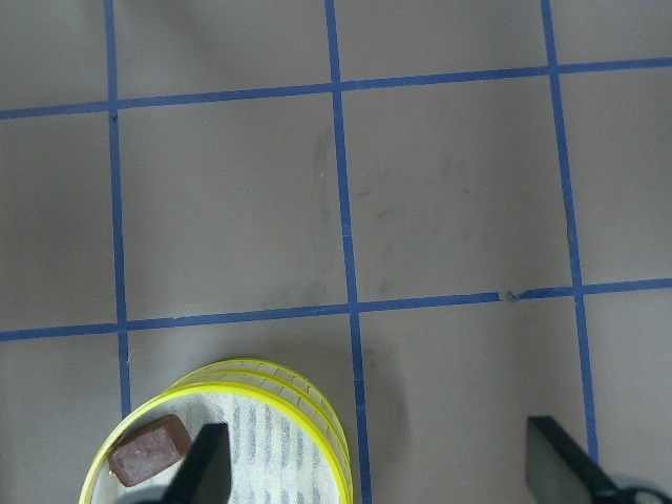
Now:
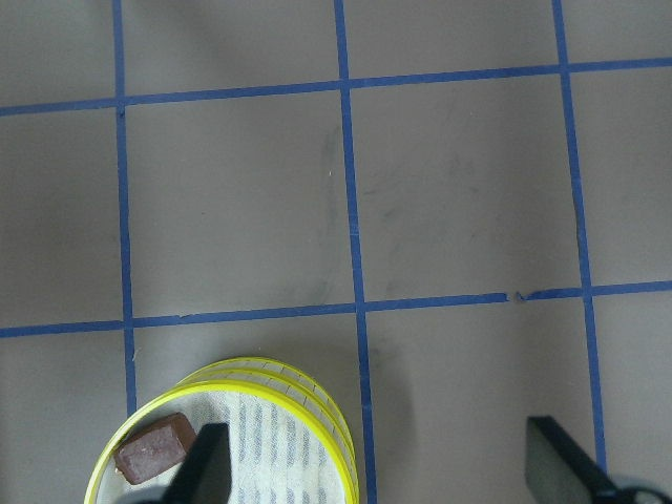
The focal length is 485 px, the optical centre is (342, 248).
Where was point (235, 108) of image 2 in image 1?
[228, 111]
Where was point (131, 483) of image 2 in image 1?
[125, 485]
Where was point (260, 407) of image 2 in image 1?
[254, 409]
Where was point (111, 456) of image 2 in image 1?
[105, 458]
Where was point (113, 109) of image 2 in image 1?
[106, 113]
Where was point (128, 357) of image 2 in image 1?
[122, 360]
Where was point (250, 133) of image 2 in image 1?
[243, 136]
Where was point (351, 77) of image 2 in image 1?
[342, 79]
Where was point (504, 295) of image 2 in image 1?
[496, 295]
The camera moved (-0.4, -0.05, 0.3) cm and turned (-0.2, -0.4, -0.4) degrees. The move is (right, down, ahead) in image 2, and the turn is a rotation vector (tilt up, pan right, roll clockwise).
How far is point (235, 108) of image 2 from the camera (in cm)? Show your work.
Match in image 1: (228, 111)
Lens distortion: small
Corrected for the turn = (228, 111) rotated by (0.2, 0.4, 0.4) degrees = (232, 109)
Shift in x = 232 − 235 = -3 px, too small to triangulate
Depth by eye ≈ 52.2 cm
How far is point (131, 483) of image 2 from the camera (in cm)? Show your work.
Match in image 1: (125, 485)
Lens distortion: small
Corrected for the turn = (125, 485) rotated by (0.2, 0.4, 0.4) degrees = (128, 481)
Shift in x = 128 − 131 = -3 px, too small to triangulate
Depth by eye ≈ 40.4 cm
